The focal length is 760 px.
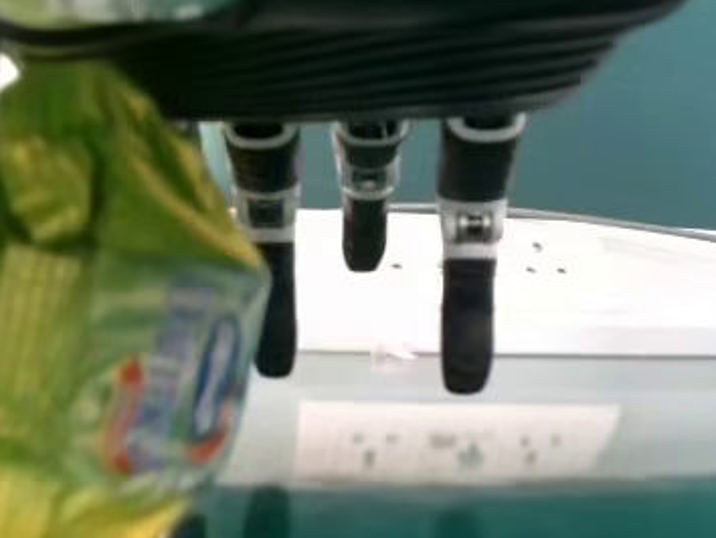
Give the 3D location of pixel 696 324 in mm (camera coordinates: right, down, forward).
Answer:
(235, 36, 502)

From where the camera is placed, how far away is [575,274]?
1.710 ft

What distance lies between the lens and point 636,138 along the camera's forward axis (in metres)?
0.610

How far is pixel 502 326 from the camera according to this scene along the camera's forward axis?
0.484m

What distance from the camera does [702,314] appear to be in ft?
1.670

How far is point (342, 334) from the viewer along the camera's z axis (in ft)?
1.542

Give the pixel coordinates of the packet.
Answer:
(37, 383)

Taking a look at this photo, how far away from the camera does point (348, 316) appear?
0.474 meters

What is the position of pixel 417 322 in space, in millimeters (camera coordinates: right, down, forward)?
(38, 34, 479)

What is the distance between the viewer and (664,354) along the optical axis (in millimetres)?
502

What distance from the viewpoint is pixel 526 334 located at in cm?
48.8
